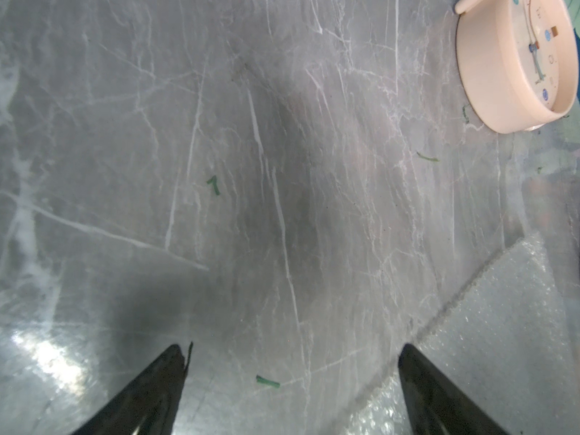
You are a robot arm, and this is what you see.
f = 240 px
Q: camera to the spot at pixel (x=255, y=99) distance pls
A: Approx. 5.2 inches.
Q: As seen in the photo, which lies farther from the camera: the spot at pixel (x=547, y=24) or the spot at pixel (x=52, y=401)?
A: The spot at pixel (x=547, y=24).
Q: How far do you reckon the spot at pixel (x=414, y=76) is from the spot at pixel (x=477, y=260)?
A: Approx. 6.1 inches.
